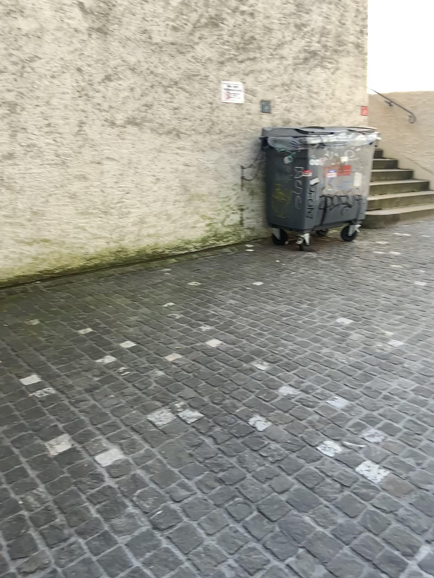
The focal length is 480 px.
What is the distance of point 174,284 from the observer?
430 centimetres

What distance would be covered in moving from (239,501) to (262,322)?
174 centimetres

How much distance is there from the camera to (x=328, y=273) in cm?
462

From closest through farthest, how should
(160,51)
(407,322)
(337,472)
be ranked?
(337,472) < (407,322) < (160,51)

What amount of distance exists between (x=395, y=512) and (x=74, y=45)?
14.0ft

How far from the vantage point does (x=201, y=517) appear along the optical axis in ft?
5.67

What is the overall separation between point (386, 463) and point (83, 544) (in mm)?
1219

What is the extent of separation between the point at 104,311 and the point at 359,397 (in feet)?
6.65

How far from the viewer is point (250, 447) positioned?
82.8 inches

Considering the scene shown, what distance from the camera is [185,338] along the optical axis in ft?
10.5

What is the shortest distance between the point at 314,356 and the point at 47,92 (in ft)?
10.4

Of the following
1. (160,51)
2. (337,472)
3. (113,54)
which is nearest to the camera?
(337,472)

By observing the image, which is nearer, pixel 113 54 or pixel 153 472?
pixel 153 472

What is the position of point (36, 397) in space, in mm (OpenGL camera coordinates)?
(-947, -575, -2514)

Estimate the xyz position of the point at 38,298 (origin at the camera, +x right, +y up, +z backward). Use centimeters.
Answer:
(-149, -9, -400)

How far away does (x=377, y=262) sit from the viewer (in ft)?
16.4

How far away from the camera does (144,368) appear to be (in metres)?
2.81

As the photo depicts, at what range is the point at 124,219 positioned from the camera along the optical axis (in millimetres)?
4781

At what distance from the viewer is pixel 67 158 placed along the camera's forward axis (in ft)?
14.2

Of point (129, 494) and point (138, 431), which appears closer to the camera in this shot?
point (129, 494)

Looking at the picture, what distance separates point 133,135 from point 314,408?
3.35 m

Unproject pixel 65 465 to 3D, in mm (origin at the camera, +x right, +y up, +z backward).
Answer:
(-632, -739, -2002)

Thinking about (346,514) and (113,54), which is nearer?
(346,514)
